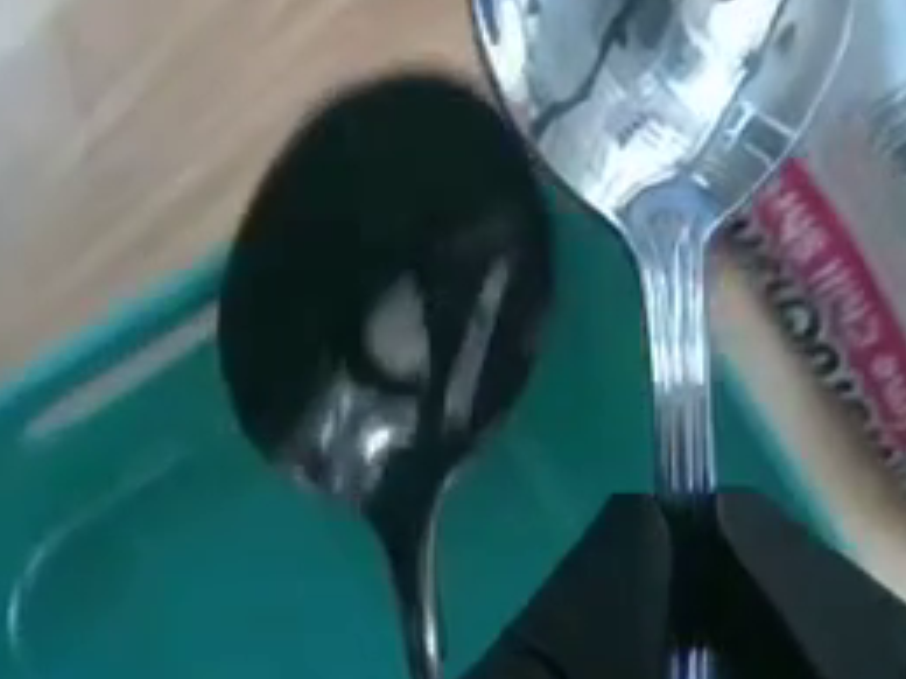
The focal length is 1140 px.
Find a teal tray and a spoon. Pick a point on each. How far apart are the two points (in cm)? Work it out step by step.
Teal tray: pixel (82, 600), depth ≈ 16.3 cm
Spoon: pixel (386, 292), depth ≈ 11.6 cm
Gap in the image plane ≈ 6.7 cm
Depth gap = 16.3 - 11.6 = 4.7 cm
Total distance = √(gap in the image plane² + depth gap²) = √(6.7² + 4.7²) = 8.2 cm
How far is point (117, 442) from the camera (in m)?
0.159
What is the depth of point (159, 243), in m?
0.171
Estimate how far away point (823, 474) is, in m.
0.206
